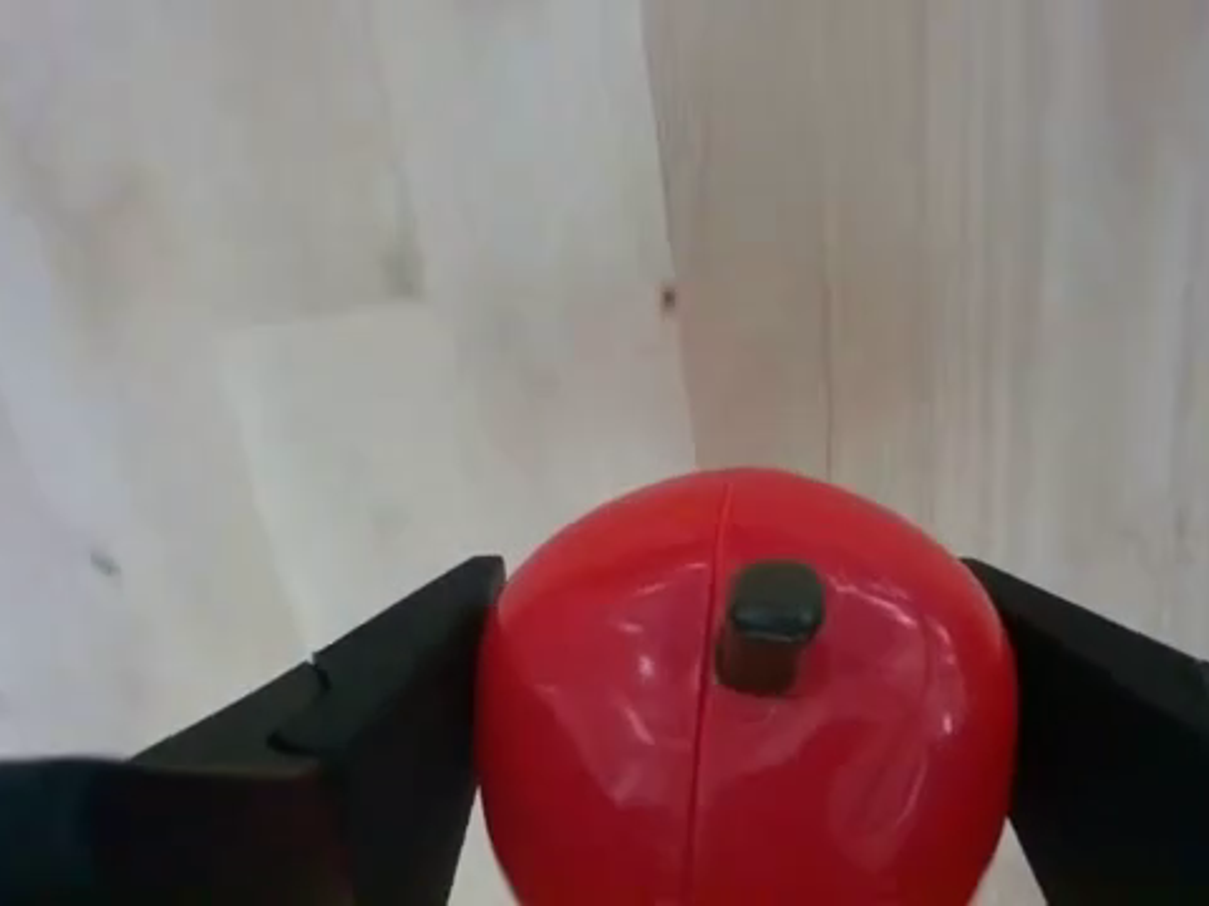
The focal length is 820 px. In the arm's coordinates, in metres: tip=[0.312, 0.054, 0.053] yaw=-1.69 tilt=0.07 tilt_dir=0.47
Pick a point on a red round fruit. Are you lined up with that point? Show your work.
Red round fruit: pixel (746, 708)
Spot straight below the gripper: (737, 602)
Offset right in the image ≈ -0.001 m
Offset up in the image ≈ 0.008 m (as if seen from straight overhead; perspective puts the point's pixel below the landing spot)
Image right, in the arm's axes = (cos(yaw), sin(yaw)) = (cos(-1.69), sin(-1.69)) = (-0.119, -0.993)
Image up, in the arm's axes = (-sin(yaw), cos(yaw)) = (0.993, -0.119)
Move = offset right × image right + offset up × image up = -0.001 × (-0.119, -0.993) + 0.008 × (0.993, -0.119) = (0.008, 0.000) m
Goal = tip + move = (0.312, 0.054) + (0.008, 0.000) = (0.320, 0.054) m
Length of the move = √(0.008² + 0.000²) = 0.008 m
Lined up (within 0.02 m)? 0.008 < 0.02, so yes
